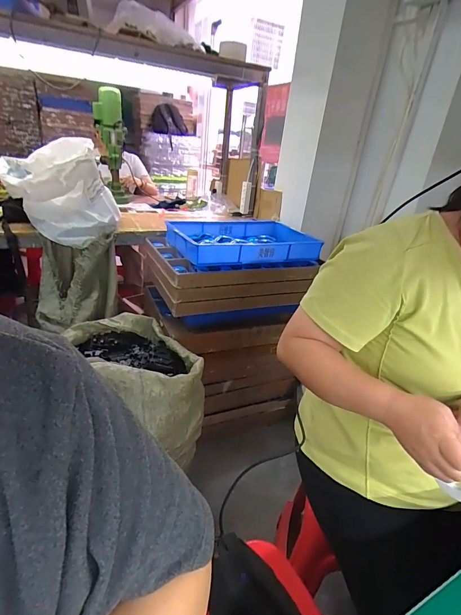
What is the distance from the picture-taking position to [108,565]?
194mm

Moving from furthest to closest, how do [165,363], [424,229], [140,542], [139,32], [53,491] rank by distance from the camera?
[139,32] → [165,363] → [424,229] → [140,542] → [53,491]

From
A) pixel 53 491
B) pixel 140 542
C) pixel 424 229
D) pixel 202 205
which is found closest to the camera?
pixel 53 491

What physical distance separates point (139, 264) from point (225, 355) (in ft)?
3.53

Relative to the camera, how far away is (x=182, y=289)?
3.488 feet

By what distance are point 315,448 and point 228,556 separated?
0.26 metres

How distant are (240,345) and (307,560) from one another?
703 millimetres

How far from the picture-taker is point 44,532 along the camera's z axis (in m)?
0.16

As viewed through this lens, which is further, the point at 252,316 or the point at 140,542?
the point at 252,316

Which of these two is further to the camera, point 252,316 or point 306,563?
point 252,316

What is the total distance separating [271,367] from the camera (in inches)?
56.37

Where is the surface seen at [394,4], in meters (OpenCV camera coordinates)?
(0.667, -1.228, 1.355)

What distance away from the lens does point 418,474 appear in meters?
0.58

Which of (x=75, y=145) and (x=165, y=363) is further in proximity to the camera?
(x=75, y=145)

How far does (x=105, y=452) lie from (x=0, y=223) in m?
1.26

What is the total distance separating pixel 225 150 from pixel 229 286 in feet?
4.25

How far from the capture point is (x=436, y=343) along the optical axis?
1.847 feet

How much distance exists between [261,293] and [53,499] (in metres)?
1.08

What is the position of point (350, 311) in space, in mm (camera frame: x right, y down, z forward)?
(213, 6, 591)

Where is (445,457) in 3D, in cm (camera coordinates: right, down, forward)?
(27.7, 19.3, 43.1)

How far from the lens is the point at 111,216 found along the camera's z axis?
126.2 cm

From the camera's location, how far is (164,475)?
0.25 metres

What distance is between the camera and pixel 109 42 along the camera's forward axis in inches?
43.35
